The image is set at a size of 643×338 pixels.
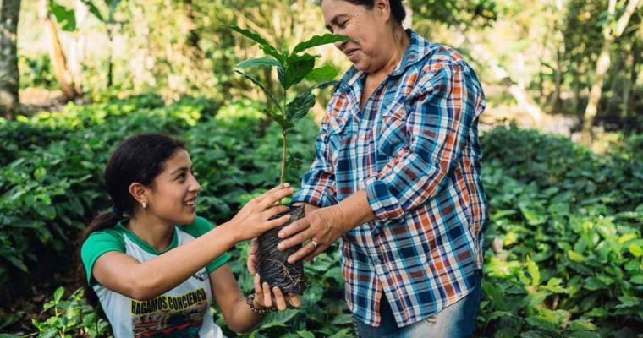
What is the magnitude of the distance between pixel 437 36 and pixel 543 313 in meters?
15.3

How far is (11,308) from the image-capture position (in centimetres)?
335

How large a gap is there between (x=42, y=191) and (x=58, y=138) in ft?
8.84

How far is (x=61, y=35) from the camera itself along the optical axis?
14.7m

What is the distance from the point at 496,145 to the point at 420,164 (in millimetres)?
5731

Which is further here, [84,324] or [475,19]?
[475,19]

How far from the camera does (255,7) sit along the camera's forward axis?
12.0 m

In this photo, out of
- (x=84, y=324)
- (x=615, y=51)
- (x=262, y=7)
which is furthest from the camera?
(x=615, y=51)

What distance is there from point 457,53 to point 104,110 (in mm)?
7333

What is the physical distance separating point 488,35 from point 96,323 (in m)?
23.0

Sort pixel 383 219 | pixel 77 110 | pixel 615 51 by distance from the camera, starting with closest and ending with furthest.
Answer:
pixel 383 219
pixel 77 110
pixel 615 51

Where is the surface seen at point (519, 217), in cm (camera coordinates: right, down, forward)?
(146, 36, 438)

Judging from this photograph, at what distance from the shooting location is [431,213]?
5.40 feet

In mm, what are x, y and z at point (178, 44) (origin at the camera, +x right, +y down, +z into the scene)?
(-3036, -2658, 12672)

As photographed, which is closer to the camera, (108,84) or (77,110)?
(77,110)

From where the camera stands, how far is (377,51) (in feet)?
5.83

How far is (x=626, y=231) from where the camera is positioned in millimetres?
3633

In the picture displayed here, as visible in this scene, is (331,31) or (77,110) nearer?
(331,31)

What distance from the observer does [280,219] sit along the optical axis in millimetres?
1580

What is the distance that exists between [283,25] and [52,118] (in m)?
5.75

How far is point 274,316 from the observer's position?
2.47m

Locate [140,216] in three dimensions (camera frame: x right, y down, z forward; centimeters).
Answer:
(-61, 16, 201)

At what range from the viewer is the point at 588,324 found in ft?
8.29
